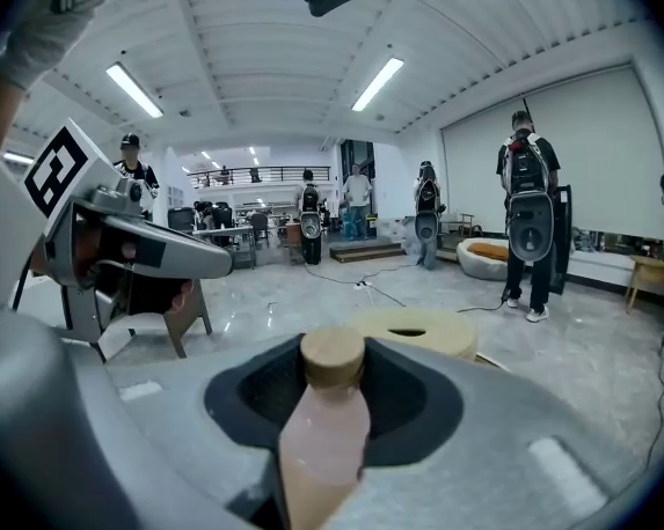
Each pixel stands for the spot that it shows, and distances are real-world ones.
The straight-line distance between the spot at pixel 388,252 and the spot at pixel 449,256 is 1.24 metres.
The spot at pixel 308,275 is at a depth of 2.64 metres.
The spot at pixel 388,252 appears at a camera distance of 3.64 metres.
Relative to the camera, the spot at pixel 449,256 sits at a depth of 2.76 metres.
